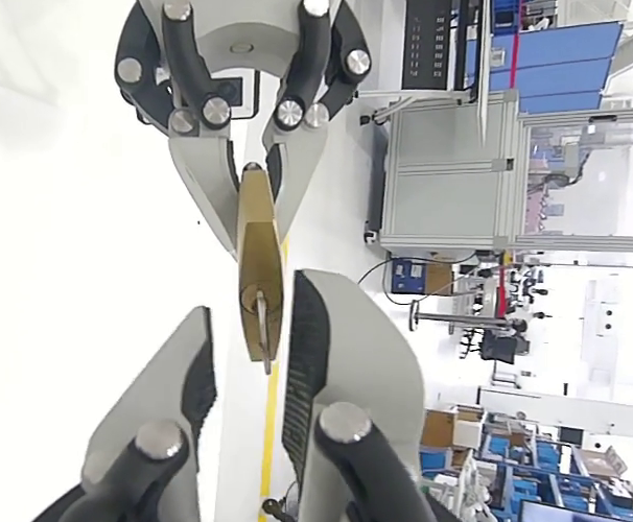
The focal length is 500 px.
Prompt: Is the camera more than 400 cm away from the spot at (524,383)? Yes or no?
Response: Yes.

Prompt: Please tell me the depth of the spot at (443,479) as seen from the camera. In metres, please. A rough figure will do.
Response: 3.75

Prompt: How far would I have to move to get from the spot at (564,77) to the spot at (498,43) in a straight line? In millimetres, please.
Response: 4402

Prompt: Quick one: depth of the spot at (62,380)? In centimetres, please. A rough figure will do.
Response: 33

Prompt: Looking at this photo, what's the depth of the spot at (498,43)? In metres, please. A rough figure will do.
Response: 3.05

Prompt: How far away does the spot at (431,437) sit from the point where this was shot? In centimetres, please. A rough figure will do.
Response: 549

